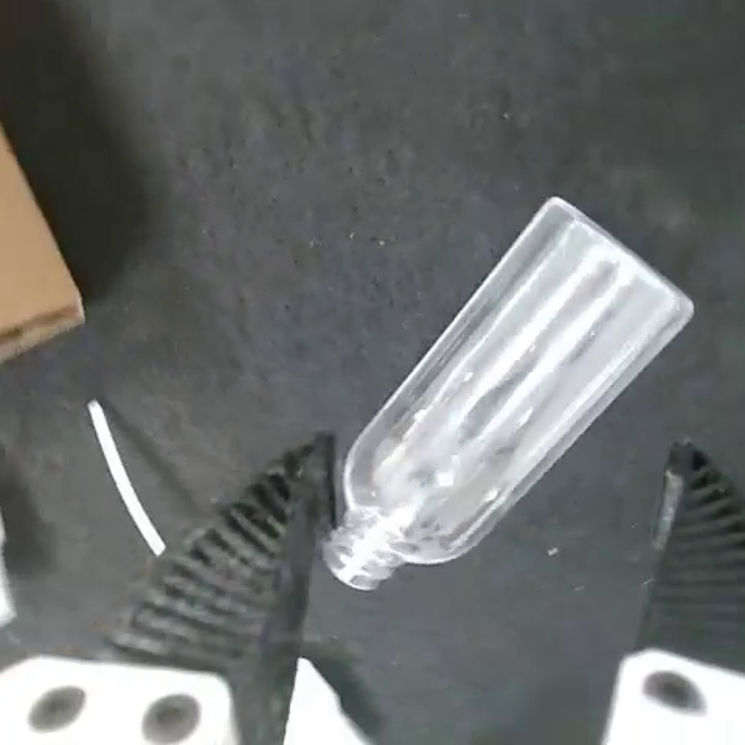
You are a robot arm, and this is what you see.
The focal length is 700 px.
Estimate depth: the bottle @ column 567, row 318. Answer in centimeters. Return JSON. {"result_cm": 18.8}
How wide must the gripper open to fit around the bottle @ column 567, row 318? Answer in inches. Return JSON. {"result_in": 1.9}
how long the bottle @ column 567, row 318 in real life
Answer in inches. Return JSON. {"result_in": 5.1}
